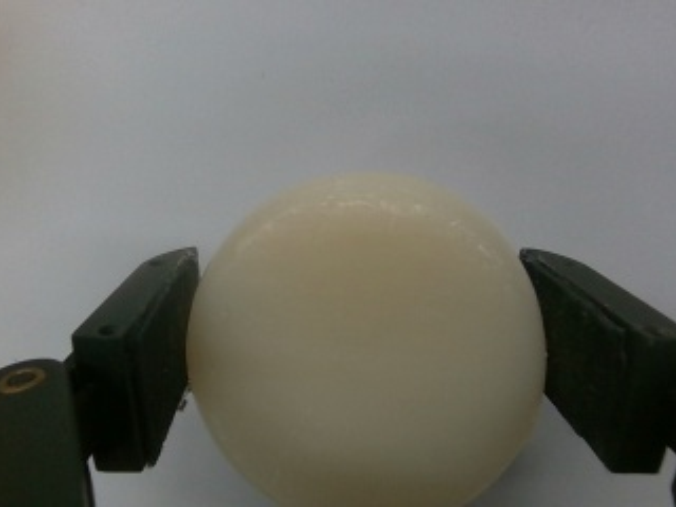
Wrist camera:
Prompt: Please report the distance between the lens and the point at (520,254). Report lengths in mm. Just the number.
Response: 110

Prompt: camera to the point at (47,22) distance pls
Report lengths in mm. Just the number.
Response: 126

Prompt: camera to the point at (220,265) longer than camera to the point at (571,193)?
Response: no

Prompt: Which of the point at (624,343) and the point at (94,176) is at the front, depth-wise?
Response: point at (624,343)

